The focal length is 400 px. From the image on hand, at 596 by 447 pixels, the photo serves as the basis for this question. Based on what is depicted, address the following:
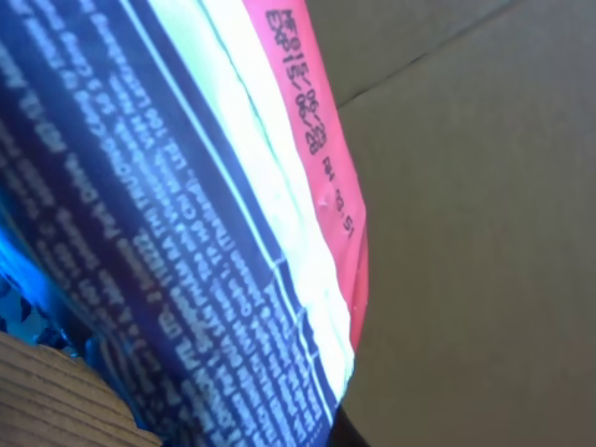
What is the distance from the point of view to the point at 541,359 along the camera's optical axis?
358mm

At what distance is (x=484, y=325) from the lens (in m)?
0.320

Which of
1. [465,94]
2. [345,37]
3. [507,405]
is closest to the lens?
[345,37]

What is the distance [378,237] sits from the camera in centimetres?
25.8

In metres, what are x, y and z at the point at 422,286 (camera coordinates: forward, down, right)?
(0.287, 0.043, 0.086)

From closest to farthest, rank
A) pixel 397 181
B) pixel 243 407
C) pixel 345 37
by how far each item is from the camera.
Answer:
pixel 243 407 → pixel 345 37 → pixel 397 181

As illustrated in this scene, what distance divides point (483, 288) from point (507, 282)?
1.8 centimetres

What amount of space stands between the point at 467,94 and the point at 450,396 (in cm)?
26.5

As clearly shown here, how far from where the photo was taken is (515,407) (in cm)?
39.0

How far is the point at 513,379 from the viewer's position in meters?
0.365

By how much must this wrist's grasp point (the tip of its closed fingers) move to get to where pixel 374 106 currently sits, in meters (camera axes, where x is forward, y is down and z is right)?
(0.119, -0.095, 0.047)

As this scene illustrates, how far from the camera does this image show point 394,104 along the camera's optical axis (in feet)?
0.704

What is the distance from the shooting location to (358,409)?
1.150ft

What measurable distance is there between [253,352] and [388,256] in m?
0.221

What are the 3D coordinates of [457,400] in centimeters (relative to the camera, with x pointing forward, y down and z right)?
(36.7, 15.7, 14.0)

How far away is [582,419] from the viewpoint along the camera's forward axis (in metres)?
0.426

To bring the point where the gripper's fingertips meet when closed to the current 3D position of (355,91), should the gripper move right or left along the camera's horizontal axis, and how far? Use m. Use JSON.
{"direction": "right", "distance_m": 0.037}

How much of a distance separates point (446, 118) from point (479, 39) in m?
0.040

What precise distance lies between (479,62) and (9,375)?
12.23 inches

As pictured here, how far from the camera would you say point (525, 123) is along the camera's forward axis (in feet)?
0.778

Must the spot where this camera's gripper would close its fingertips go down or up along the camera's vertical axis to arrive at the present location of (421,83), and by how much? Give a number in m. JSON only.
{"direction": "up", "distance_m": 0.106}

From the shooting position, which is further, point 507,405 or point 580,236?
point 507,405

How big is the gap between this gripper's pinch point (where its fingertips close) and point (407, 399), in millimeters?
303

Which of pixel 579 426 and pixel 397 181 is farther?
pixel 579 426

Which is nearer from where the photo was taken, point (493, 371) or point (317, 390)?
point (317, 390)

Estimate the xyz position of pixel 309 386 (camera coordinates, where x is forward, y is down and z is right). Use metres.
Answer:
(0.064, 0.026, 0.002)

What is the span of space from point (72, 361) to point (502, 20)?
0.324 m
